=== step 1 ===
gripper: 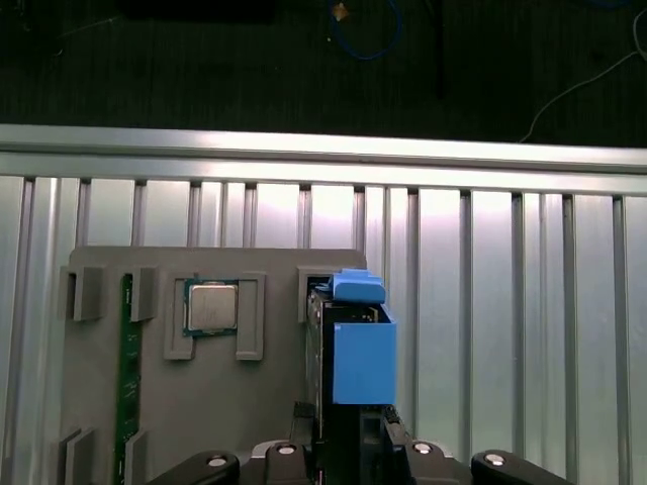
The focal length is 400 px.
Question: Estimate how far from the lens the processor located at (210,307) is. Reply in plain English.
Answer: The depth is 263 mm.

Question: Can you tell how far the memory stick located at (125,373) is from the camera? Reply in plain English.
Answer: 249 mm.

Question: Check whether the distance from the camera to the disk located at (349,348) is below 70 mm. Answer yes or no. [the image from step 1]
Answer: No

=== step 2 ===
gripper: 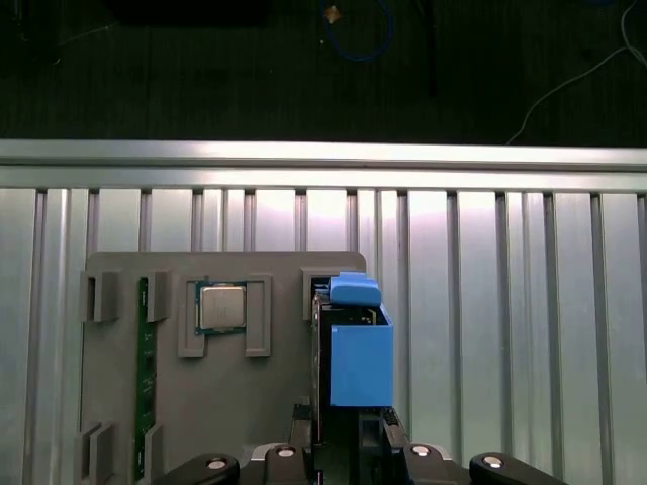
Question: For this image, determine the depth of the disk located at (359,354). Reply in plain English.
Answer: About 125 mm from the camera.

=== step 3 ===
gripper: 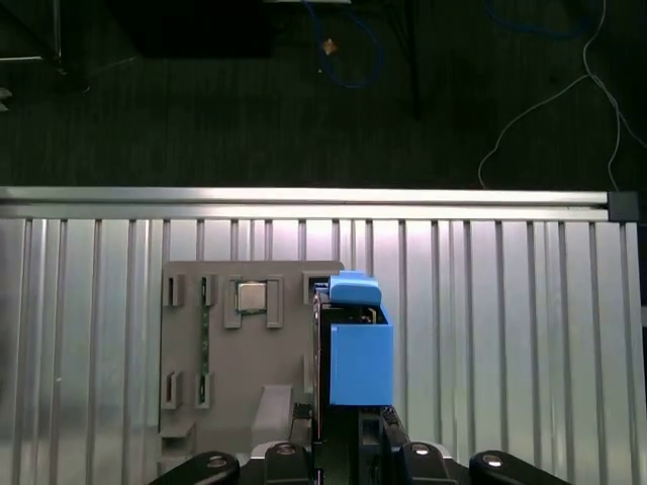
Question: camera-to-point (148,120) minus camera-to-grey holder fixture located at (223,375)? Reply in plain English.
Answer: It's 824 mm deeper.

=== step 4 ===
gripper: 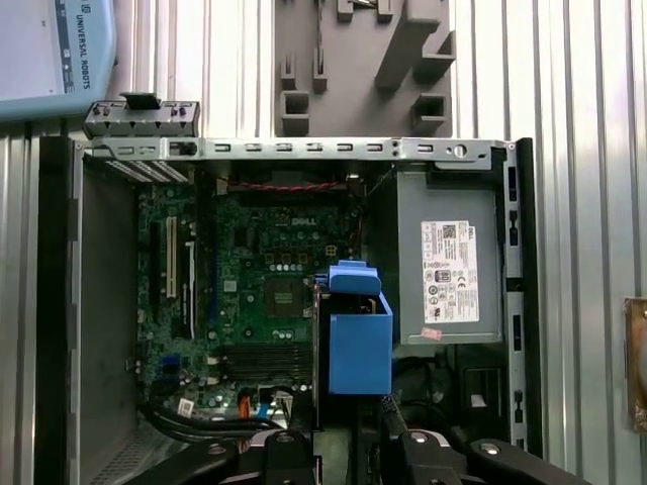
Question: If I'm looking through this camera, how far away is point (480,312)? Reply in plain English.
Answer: Depth: 305 mm.

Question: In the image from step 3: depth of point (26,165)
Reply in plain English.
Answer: About 1257 mm from the camera.

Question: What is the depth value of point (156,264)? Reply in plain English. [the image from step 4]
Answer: About 426 mm.

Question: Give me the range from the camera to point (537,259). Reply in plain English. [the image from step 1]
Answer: Its depth is about 293 mm.

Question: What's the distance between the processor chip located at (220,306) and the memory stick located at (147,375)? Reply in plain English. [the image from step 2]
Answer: Around 68 mm.

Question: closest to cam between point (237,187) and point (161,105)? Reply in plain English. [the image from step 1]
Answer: That's point (237,187).

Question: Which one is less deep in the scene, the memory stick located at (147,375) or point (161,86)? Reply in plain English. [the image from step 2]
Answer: The memory stick located at (147,375), by the look of it.

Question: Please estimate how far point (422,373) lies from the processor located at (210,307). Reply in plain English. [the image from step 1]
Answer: My estimate is 154 mm.

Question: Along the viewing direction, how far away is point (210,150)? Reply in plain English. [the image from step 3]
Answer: About 1271 mm.

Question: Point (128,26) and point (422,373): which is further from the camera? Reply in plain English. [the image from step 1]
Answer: Probably point (128,26).

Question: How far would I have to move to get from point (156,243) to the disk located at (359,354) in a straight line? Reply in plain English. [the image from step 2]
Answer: Roughly 226 mm in a straight line.

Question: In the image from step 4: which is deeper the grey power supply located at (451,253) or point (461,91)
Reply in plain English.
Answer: That's point (461,91).

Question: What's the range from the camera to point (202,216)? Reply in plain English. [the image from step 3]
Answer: Looks like 466 mm.

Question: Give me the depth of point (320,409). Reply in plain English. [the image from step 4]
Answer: Somewhere near 134 mm.

